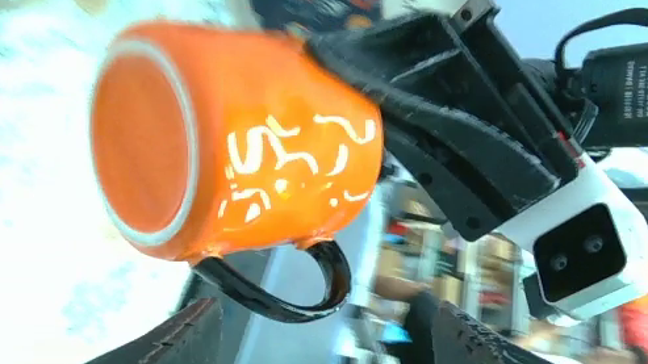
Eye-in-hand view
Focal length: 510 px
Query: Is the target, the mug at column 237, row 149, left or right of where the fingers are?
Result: left
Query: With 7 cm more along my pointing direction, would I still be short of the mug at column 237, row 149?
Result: no
